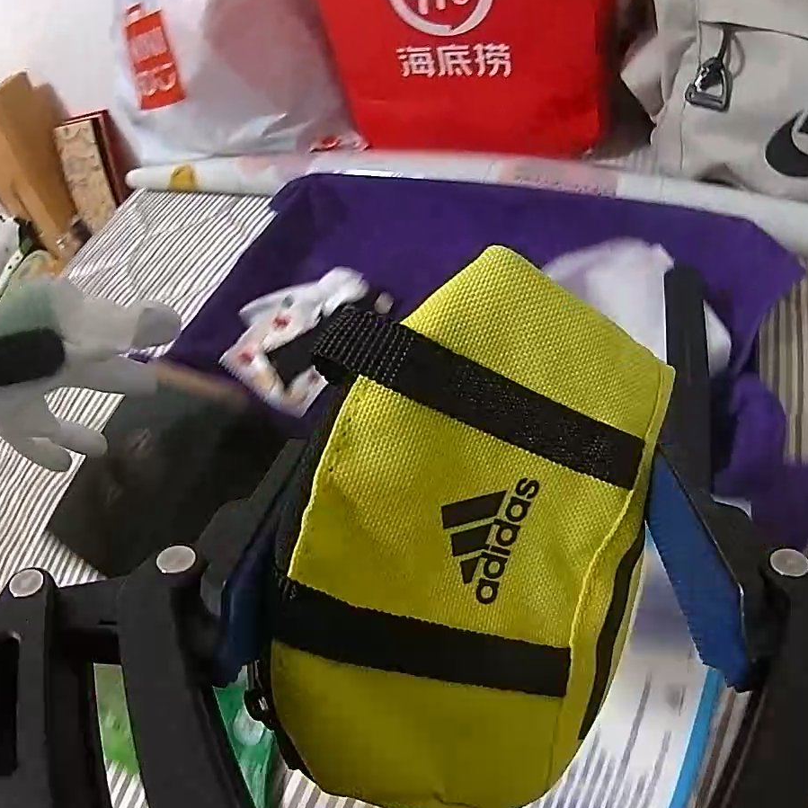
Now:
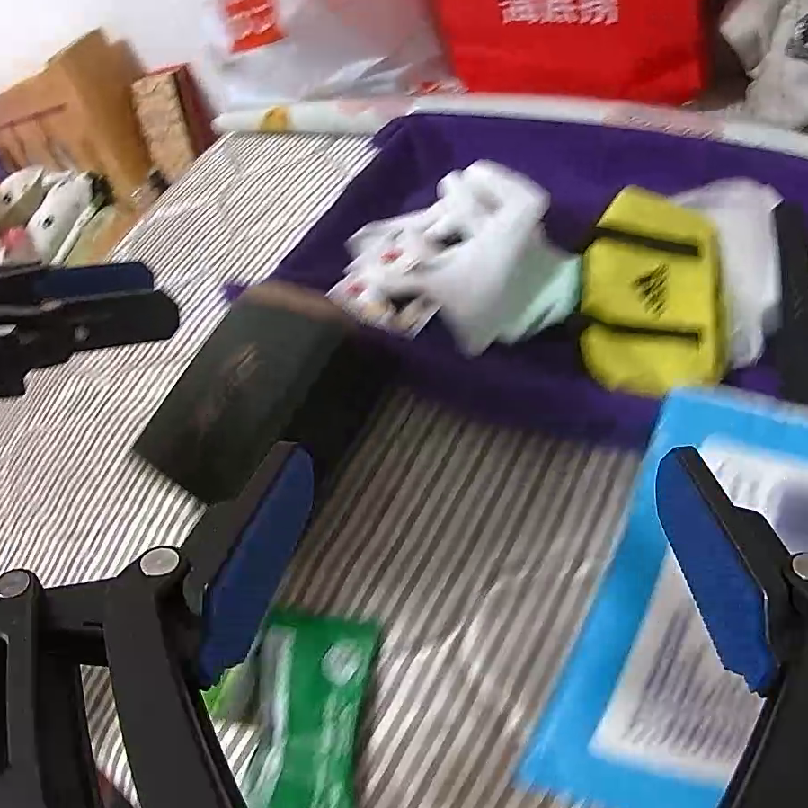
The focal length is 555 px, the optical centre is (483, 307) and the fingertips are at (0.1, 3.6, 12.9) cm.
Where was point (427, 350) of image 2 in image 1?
[314, 427]
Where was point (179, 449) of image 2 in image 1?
[87, 526]
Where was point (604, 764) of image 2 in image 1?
out of view
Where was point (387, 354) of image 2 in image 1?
[276, 433]
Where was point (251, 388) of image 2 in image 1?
[147, 470]
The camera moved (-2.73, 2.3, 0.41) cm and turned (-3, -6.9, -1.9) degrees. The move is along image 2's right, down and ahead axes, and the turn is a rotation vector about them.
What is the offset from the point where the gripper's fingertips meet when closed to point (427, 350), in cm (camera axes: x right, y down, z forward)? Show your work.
Same point in image 1: (314, 427)
Lens distortion: too large to triangulate
Depth ≈ 26.4 cm
Right of the camera = (x - centre x) * depth / focal length = (427 - 483) * 26.4 / 555 = -2.7 cm
Down from the camera = (y - centre y) * depth / focal length = (350 - 307) * 26.4 / 555 = 2.0 cm
Offset = (right, down, depth) - fingertips = (-2.7, 2.0, 26.4) - (0.1, 3.6, 12.9) = (-2.8, -1.6, 13.5) cm
Between the fingers? no
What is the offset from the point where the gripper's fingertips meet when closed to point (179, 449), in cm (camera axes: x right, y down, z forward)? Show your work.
Same point in image 1: (87, 526)
Lens distortion: too large to triangulate
Depth ≈ 22.1 cm
Right of the camera ≈ -14.0 cm
Down from the camera ≈ 6.5 cm
Offset = (right, down, depth) - fingertips = (-14.0, 6.5, 22.1) - (0.1, 3.6, 12.9) = (-14.1, 2.9, 9.2) cm
Between the fingers? no
